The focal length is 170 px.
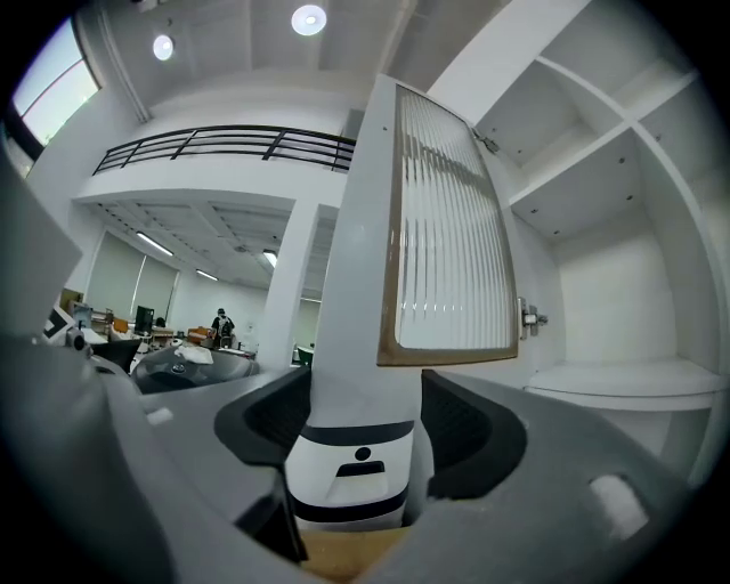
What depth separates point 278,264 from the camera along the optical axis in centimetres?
103.5

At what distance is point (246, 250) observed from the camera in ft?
7.543

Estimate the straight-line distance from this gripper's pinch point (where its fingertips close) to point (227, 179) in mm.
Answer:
1733

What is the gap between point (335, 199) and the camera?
47.59 inches

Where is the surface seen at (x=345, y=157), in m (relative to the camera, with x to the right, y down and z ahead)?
(-0.215, -1.368, 1.504)

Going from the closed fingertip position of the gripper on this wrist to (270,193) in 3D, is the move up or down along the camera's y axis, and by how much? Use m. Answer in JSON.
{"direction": "up", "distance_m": 0.789}

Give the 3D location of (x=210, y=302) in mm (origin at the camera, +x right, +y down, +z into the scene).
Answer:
(-4192, 312, 3718)

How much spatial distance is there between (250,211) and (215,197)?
1.474 ft

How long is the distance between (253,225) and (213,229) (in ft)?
1.782

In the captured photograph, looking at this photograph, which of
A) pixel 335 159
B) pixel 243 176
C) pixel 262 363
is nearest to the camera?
pixel 262 363

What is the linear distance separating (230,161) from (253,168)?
0.871ft

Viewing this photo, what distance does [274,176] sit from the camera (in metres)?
1.118

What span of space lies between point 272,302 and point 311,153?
1.565 meters

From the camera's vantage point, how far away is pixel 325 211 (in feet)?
4.131

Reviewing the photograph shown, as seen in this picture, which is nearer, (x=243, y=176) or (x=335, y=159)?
(x=243, y=176)

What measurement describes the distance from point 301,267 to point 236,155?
1552mm

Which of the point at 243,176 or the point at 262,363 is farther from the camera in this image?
the point at 243,176

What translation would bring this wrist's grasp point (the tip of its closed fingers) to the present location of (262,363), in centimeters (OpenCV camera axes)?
(-61.0, 37.9, 79.3)

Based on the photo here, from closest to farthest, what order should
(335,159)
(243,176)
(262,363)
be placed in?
(262,363), (243,176), (335,159)

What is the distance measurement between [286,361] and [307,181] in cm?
129.8

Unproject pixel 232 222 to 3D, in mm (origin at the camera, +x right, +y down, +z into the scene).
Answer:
(-1627, -831, 1708)

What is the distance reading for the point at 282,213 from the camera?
157.0 cm

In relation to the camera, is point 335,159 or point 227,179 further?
point 335,159

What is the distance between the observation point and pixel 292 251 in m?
1.070

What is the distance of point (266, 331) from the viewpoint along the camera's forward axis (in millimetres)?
943

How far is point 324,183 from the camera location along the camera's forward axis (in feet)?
3.951
